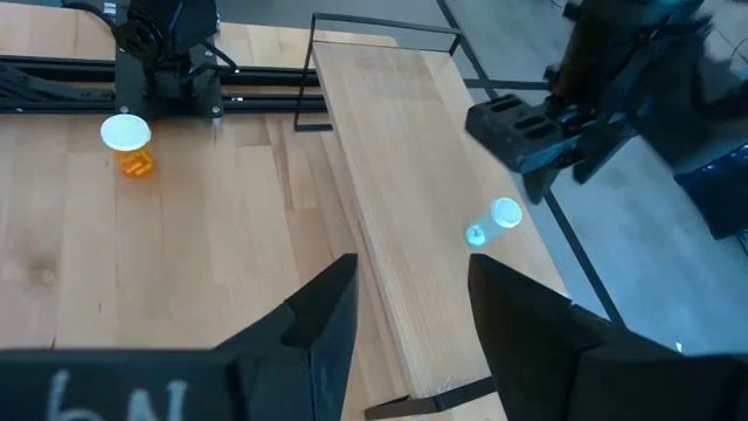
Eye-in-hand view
Question: The white cap located at [125, 132] would end up on which side, left or right, if the picture were turned through 180°?
Answer: right

Question: Would the white cap located at [125, 132] survive a crop that discards everything to the left of the gripper?
Answer: no

Question: Cropping slivers off the image's upper edge, which object is lost sooner, the white cap located at [125, 132] or the bottle located at [503, 218]?
Answer: the white cap

Question: After applying np.flipud to the image, which would appear higher, the bottle located at [503, 218] or the white cap located at [125, 132]?
Answer: the bottle

Question: Which sideways direction, right or left, would not bring the gripper nearer to the bottle located at [503, 218] as the camera sees it?
Answer: left

